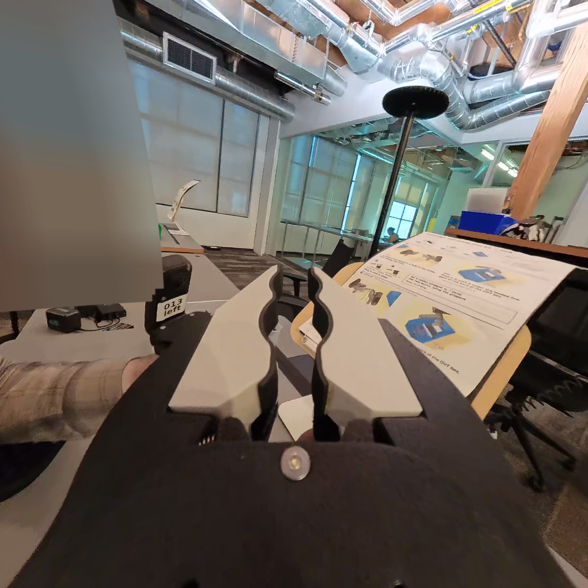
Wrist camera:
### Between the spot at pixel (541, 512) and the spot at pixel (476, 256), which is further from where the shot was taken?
spot at pixel (541, 512)

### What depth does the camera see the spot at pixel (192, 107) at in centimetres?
435

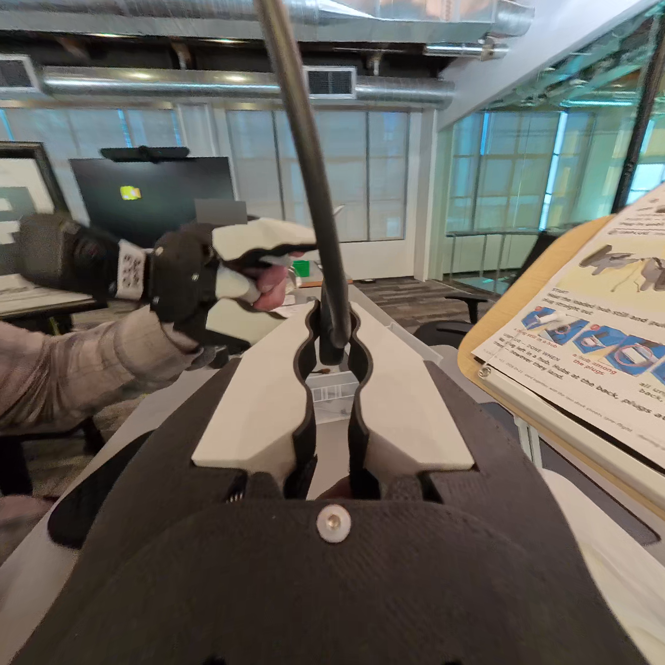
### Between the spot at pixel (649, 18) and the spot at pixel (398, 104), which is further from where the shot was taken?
spot at pixel (398, 104)

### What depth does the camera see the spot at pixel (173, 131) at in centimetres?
412

